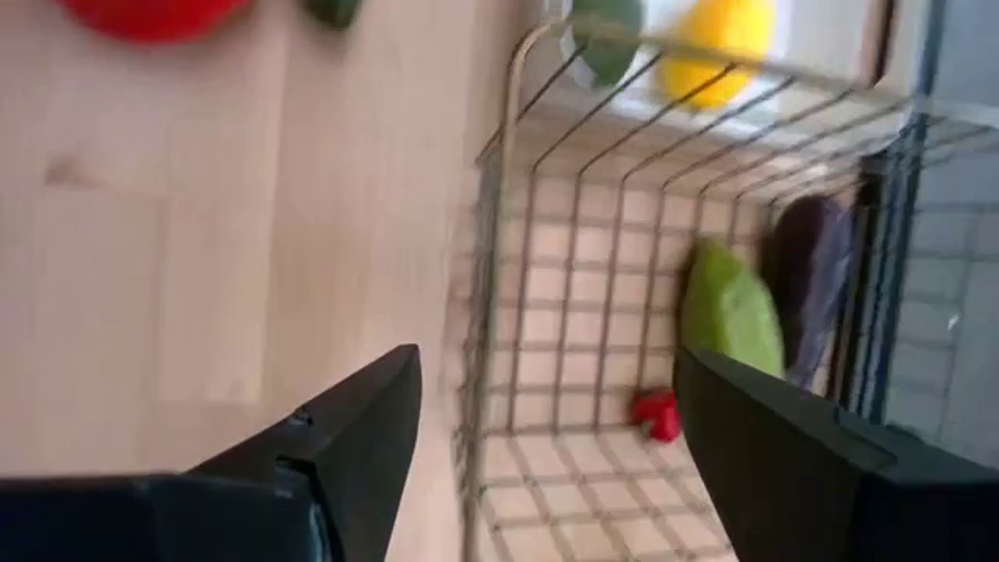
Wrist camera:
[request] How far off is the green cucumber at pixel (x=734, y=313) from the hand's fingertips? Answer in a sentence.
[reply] I estimate 0.220 m.
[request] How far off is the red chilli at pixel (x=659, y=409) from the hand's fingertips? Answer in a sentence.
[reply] I estimate 0.223 m.
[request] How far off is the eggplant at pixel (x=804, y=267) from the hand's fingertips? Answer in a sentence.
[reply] I estimate 0.272 m.
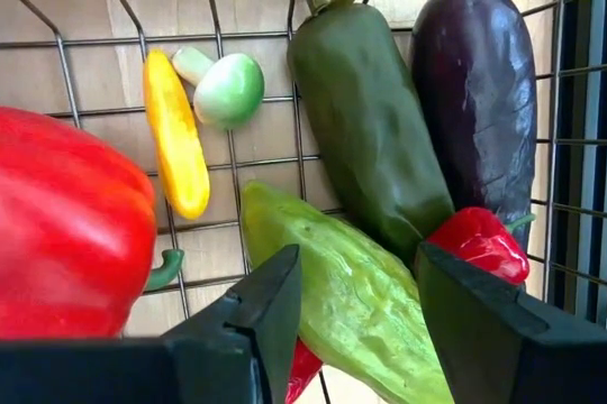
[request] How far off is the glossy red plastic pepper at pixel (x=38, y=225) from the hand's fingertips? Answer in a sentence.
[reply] I estimate 0.081 m.
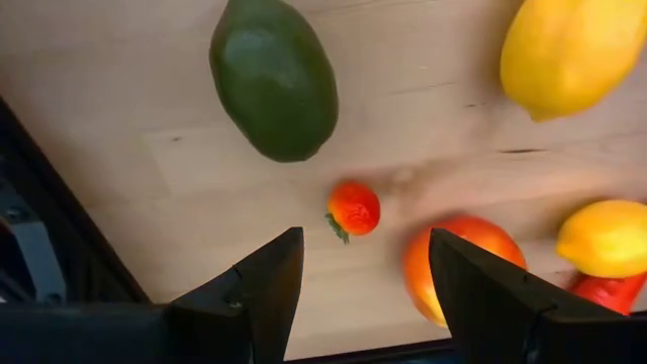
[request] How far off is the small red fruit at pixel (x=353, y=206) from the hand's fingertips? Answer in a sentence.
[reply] I estimate 0.089 m.
